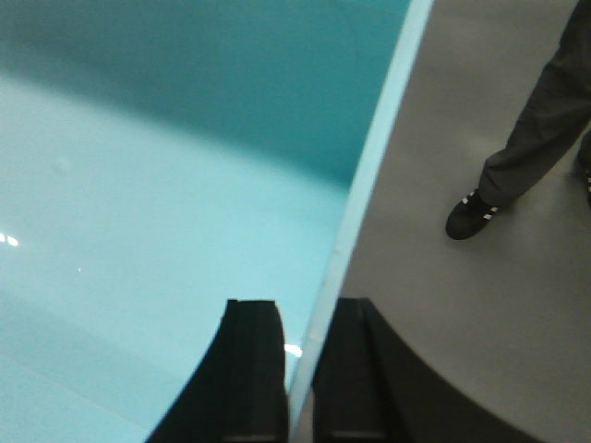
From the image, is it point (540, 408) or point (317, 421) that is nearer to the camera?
point (317, 421)

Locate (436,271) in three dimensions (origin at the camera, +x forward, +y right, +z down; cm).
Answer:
(130.8, 39.9, 18.6)

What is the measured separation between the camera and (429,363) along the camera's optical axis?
1.146 meters

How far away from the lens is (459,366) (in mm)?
1161

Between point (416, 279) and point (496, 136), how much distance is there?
0.595 meters

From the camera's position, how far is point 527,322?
1.189 meters

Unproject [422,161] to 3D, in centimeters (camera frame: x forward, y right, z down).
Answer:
(152.9, 42.1, -15.3)

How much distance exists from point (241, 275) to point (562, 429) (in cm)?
115.6

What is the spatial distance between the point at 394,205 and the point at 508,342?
0.503m

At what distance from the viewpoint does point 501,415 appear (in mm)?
1081

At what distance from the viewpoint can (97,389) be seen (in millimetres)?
210

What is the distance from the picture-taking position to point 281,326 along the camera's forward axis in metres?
0.103

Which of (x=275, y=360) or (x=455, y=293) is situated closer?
(x=275, y=360)

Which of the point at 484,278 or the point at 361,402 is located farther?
the point at 484,278

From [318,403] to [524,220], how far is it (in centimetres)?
142.6

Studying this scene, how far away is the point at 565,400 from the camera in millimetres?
1081

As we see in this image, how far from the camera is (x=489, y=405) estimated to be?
109.6 cm

